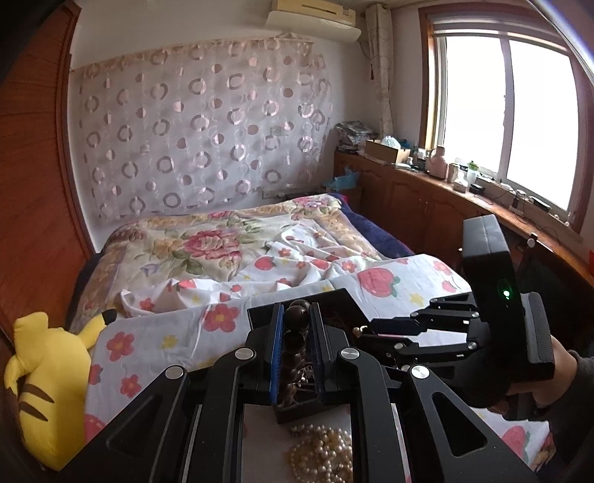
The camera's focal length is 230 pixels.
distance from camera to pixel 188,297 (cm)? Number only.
58.9
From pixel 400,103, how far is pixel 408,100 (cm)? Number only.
10.2
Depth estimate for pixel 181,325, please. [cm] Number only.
29.3
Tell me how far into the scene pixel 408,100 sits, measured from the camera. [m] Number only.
1.552
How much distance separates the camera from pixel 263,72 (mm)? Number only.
1472
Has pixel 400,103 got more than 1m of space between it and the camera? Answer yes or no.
Yes
